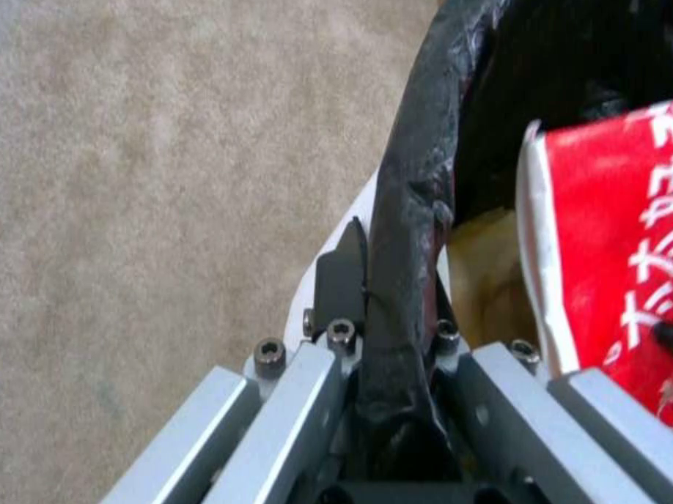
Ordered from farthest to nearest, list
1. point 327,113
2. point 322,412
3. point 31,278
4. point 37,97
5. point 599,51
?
point 327,113, point 37,97, point 31,278, point 599,51, point 322,412

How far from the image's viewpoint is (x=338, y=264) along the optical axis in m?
0.12

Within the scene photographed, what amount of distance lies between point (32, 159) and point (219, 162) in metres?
0.24

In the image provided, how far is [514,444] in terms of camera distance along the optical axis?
72 millimetres

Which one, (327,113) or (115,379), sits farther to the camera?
(327,113)

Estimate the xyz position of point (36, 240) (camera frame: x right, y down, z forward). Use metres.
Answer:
(-0.371, -0.011, 0.437)

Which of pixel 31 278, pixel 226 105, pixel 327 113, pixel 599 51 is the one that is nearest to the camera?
pixel 599 51

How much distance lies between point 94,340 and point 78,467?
10.5cm

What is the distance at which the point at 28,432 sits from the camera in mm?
376

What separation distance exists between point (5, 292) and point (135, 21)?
39.1 cm

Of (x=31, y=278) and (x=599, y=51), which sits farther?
(x=31, y=278)

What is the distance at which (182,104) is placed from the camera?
0.59 m

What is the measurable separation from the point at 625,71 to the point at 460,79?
106mm

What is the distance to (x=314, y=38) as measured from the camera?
0.77 metres

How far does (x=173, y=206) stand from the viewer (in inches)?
20.54

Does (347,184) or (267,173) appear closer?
(267,173)

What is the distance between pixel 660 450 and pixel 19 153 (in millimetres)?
630

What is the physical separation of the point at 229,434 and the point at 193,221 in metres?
0.49

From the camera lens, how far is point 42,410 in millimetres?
386

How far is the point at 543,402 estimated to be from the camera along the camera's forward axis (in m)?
0.07

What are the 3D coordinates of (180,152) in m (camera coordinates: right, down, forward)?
(-0.244, -0.118, 0.557)

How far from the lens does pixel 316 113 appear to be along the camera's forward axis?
69.8cm

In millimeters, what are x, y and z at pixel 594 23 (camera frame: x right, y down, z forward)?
(105, -70, 144)
